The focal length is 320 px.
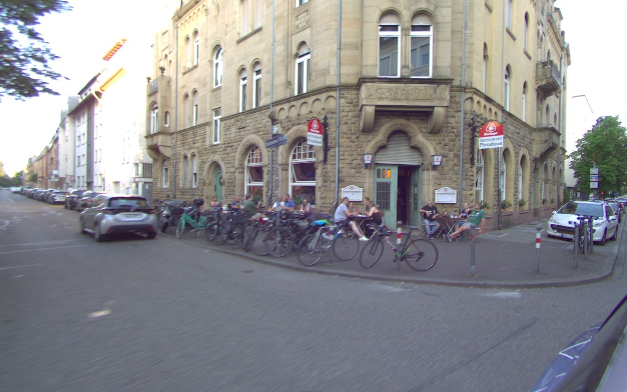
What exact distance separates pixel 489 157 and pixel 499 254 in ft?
22.8

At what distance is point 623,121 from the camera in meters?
38.9

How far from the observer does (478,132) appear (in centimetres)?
1229

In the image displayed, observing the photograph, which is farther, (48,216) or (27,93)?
(48,216)

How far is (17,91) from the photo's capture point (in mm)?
10319

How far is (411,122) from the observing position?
11859 mm

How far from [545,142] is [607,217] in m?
8.40

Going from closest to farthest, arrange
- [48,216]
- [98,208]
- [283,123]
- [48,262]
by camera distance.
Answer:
[48,262], [98,208], [283,123], [48,216]

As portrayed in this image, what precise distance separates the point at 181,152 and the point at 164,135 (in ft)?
6.95

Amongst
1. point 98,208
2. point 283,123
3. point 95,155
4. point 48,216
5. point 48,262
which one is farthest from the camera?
point 95,155

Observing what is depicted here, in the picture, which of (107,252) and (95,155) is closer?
(107,252)

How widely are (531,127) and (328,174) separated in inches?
522

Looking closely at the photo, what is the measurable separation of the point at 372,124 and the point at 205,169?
1140 cm

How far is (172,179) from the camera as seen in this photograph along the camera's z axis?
22.6 meters

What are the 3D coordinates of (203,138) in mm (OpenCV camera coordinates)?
(-6313, -3062, 19341)

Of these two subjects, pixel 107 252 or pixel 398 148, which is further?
pixel 398 148

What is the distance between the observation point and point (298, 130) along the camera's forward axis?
13420 millimetres

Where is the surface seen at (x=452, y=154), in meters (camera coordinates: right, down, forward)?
(5.25, -1.32, 11.86)

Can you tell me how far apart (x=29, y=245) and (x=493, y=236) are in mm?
14660

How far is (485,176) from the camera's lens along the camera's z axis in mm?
14106

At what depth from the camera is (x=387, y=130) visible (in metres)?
11.9

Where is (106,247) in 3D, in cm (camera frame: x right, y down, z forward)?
(-562, 147, 899)

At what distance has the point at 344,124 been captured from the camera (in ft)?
39.4
